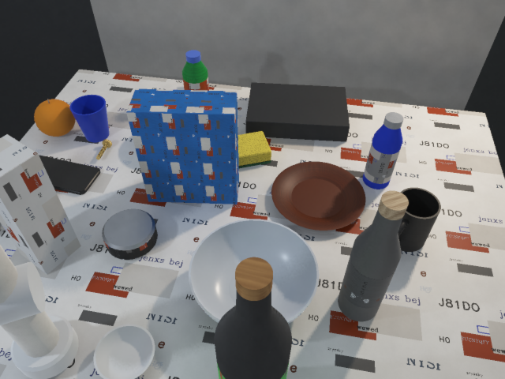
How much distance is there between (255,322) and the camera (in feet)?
1.234

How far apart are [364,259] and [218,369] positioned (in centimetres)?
22.1

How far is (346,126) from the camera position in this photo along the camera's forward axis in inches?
34.98

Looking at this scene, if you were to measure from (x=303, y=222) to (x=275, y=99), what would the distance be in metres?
0.320

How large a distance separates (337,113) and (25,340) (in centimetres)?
68.2

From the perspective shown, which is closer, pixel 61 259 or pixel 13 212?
pixel 13 212

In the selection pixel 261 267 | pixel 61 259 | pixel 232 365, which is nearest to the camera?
pixel 261 267

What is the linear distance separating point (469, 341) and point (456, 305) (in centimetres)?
5.5

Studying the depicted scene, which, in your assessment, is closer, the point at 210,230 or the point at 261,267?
the point at 261,267

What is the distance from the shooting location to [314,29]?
1080 millimetres

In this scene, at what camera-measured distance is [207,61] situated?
1.197 meters

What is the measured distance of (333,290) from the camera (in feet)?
2.225

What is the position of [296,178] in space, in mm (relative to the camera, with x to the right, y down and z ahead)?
(82, -22, 832)

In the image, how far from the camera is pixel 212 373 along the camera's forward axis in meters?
0.591

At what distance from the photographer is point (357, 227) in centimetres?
76.4

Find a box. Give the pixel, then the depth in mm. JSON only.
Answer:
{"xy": [186, 144], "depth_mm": 698}

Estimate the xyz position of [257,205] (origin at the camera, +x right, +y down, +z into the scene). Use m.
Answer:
(0.009, 0.029, 0.796)

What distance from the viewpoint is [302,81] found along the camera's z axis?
119.1 centimetres

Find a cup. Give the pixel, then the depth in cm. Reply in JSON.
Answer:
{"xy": [92, 121], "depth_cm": 86.6}
